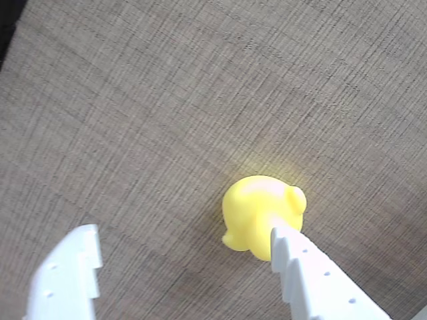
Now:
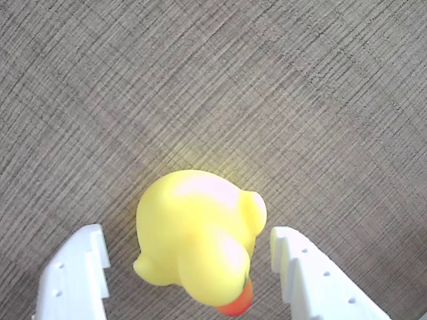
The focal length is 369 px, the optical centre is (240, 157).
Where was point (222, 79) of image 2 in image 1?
[268, 117]
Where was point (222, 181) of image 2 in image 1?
[275, 181]
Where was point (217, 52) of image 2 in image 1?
[262, 100]
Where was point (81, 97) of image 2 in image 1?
[180, 138]
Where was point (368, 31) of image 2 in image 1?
[366, 67]
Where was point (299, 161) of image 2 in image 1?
[330, 161]
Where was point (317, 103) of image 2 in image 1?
[336, 122]
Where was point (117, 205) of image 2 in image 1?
[211, 201]
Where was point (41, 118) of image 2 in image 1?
[155, 153]
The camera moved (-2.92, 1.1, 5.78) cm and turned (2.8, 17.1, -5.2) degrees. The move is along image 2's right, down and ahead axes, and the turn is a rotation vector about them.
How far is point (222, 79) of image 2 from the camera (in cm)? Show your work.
Match in image 1: (268, 117)
Lens distortion: small
Without the rotation = (268, 117) rotated by (-2.8, -17.1, 5.2) degrees = (159, 132)
Shift in x = 159 - 222 = -63 px
Pixels from centre = 159 - 240 = -81 px
Depth = (focal length · move right - pixels from centre · move ahead) / shift = (369 · (-2.92) - (-81) · 5.78) / (-63) = (-1077.48 - (-468.18)) / (-63) = -609.3 / (-63) = 9.7 cm
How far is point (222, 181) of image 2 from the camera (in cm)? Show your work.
Match in image 1: (275, 181)
Lens distortion: small
Without the rotation = (275, 181) rotated by (-2.8, -17.1, 5.2) degrees = (160, 198)
Shift in x = 160 - 222 = -62 px
Pixels from centre = 160 - 240 = -80 px
Depth = (focal length · move right - pixels from centre · move ahead) / shift = (369 · (-2.92) - (-80) · 5.78) / (-62) = (-1077.48 - (-462.4)) / (-62) = -615.08 / (-62) = 9.9 cm
